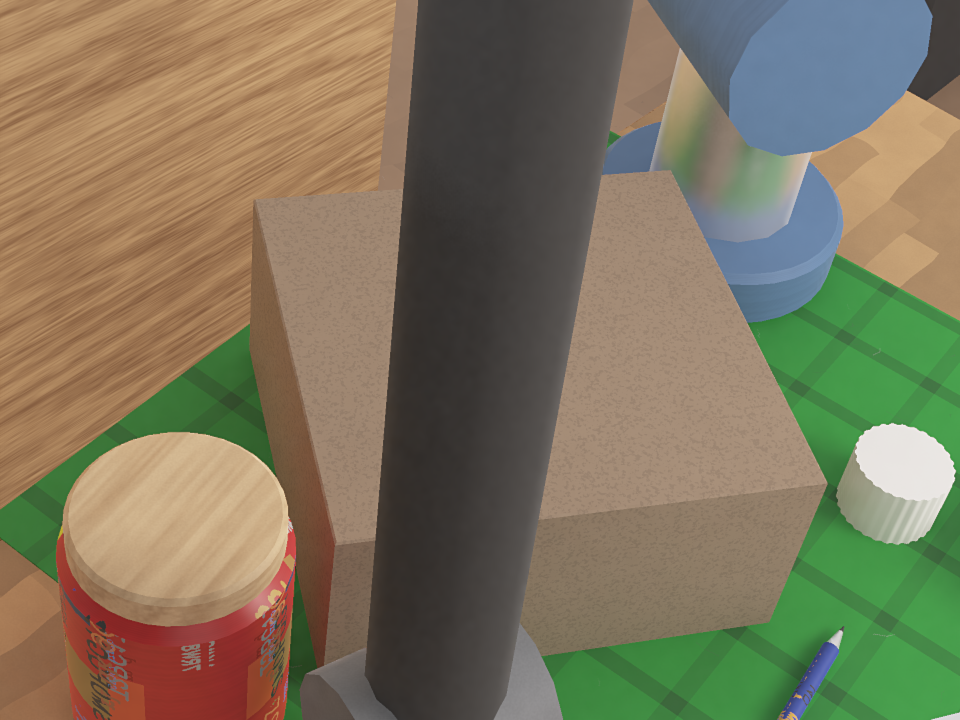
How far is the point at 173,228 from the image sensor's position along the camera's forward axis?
125.0cm

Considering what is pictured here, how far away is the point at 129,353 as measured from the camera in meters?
1.30

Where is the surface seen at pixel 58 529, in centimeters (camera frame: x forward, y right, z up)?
(70.3, -18.1, -7.3)

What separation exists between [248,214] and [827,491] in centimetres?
67.3

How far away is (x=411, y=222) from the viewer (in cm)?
38.6

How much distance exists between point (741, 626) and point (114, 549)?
0.952 feet

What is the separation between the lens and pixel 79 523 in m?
0.56

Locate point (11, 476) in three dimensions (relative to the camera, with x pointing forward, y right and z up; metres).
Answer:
(1.266, -0.363, -0.090)

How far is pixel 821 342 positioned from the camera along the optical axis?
2.764ft

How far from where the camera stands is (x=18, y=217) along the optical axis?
110.8cm

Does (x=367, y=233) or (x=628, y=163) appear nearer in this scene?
(x=367, y=233)

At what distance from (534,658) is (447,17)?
256mm

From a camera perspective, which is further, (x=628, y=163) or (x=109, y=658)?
(x=628, y=163)

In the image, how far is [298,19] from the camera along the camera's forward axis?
48.22 inches

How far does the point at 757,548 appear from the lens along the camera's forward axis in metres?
0.67

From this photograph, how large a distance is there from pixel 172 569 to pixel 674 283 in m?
0.27

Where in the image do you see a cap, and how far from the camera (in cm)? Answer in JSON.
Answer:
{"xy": [895, 483], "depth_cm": 73.7}

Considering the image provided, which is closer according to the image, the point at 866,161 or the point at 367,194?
the point at 367,194
